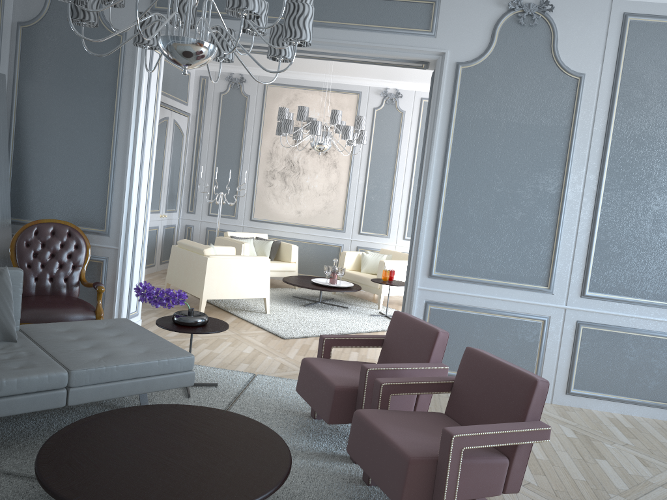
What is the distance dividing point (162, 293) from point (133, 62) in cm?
178

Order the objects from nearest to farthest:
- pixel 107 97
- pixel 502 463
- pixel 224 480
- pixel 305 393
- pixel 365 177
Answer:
pixel 224 480 < pixel 502 463 < pixel 305 393 < pixel 107 97 < pixel 365 177

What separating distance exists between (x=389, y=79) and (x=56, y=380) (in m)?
5.85

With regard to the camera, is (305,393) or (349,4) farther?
(349,4)

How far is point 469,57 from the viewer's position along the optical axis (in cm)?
379

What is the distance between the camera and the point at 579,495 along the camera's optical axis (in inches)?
103

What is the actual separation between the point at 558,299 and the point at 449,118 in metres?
1.40

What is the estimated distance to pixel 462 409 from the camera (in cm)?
246

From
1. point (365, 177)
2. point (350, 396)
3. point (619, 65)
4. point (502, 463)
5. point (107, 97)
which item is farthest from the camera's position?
point (365, 177)

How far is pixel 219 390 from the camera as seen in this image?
11.1 feet

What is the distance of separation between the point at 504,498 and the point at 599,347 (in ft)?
5.60

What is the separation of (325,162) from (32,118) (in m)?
4.00

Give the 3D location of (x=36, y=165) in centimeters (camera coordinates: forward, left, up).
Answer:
(418, 215, 54)

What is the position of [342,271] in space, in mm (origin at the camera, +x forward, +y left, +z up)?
(6244, -102, -338)

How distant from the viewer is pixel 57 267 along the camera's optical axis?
392 centimetres

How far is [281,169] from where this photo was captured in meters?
7.66

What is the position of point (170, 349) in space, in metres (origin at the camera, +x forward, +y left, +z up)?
(2.87, 0.81, -0.54)

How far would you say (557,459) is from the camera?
117 inches

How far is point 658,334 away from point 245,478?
9.93ft

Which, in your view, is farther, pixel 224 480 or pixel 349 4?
pixel 349 4

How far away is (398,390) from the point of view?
96.9 inches

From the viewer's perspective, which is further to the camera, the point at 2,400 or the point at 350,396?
the point at 350,396

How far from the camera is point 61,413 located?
282cm
